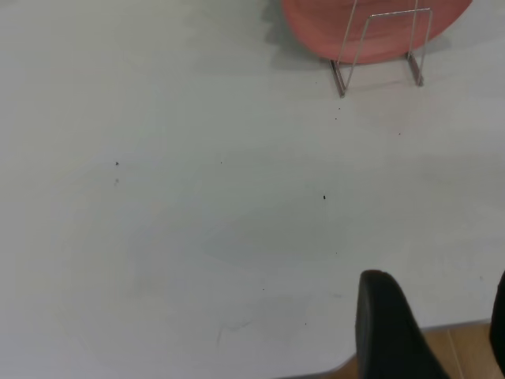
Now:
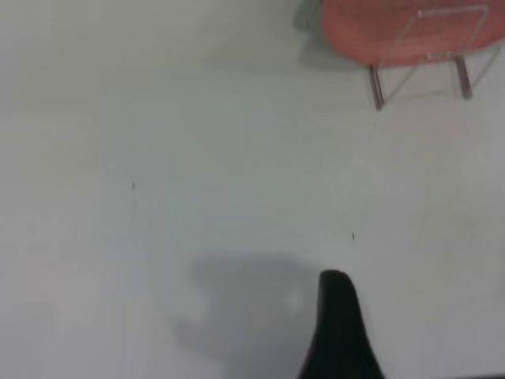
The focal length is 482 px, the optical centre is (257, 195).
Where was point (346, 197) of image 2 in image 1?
[316, 167]
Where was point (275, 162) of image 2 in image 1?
[250, 141]
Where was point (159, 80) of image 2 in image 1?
[146, 83]
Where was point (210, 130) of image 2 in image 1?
[190, 119]
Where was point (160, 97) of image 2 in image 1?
[146, 95]
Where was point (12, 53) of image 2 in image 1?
[18, 67]
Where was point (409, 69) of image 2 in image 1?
[367, 67]
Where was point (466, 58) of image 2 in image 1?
[415, 57]
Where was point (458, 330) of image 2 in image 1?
[436, 281]
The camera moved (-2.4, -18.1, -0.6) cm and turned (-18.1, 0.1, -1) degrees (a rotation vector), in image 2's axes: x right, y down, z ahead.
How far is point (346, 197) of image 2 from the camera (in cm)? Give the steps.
Same point in image 1: (316, 167)
Lens distortion: small
With the camera's turn undone = (316, 167) rotated by (18.1, -0.1, 1) degrees = (321, 7)
Parallax in y = 7 - 197 = -190 px
Pixels from centre = 7 - 195 = -188 px
Depth = (focal length · move down - pixels from centre · move ahead) / parallax = (482 · (-18.1) - (-188) · (-0.6)) / (-190) = (-8724.2 - 112.8) / (-190) = -8837 / (-190) = 46.5 cm
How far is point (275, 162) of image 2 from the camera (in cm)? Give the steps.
Same point in image 1: (250, 141)
Lens distortion: small
With the camera's turn undone = (250, 141) rotated by (18.1, -0.1, 1) degrees = (251, -25)
Parallax in y = -25 - 162 = -187 px
Pixels from centre = -25 - 195 = -220 px
Depth = (focal length · move down - pixels from centre · move ahead) / parallax = (482 · (-18.1) - (-220) · (-0.6)) / (-187) = (-8724.2 - 132) / (-187) = -8856.2 / (-187) = 47.4 cm
